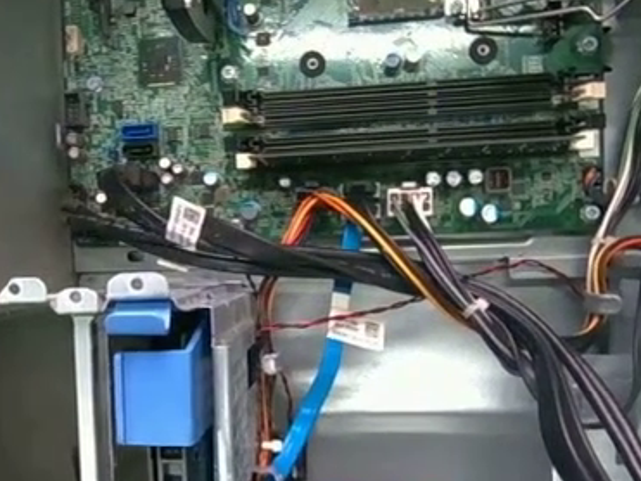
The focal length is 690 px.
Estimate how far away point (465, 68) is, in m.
0.30
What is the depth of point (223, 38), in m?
0.32
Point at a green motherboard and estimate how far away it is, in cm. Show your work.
Pixel: (339, 76)
Endpoints: (66, 51), (603, 51)
Apparent span = 603 − 66 = 537 px
Physical span ≈ 24.4 cm
Distance = focal length × physical span / apparent span = 690 × 24.4 / 537 = 31.4 cm
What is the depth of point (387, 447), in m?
0.34
